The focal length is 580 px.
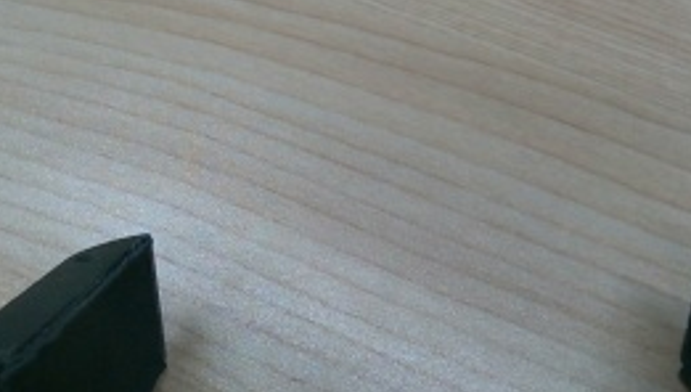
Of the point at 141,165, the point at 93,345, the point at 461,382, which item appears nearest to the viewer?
the point at 93,345

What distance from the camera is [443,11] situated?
0.137 metres

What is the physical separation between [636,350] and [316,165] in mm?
68

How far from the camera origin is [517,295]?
10.2cm

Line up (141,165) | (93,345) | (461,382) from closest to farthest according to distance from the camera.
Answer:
(93,345)
(461,382)
(141,165)

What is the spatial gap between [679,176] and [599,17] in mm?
45

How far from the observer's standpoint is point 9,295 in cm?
10.6

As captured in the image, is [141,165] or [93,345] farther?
[141,165]

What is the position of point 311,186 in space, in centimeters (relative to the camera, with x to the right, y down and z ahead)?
(-0.7, -0.2, 11.5)

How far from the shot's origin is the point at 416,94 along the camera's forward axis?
125 mm

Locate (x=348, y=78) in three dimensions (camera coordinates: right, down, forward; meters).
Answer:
(0.001, -0.026, 0.128)

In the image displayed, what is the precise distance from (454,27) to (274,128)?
49 mm

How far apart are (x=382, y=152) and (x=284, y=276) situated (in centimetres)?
3.3

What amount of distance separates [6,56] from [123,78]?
0.094 feet

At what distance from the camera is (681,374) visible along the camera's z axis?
0.093 meters

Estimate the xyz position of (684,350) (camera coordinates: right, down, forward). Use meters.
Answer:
(0.057, 0.026, 0.092)

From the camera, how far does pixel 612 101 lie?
0.400ft

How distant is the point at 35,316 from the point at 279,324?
1.76 inches

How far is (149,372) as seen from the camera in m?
0.090

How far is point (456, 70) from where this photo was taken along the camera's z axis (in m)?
0.128

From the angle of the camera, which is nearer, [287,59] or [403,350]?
[403,350]

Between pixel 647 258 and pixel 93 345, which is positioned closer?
pixel 93 345

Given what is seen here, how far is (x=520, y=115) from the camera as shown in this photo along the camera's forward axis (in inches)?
4.77
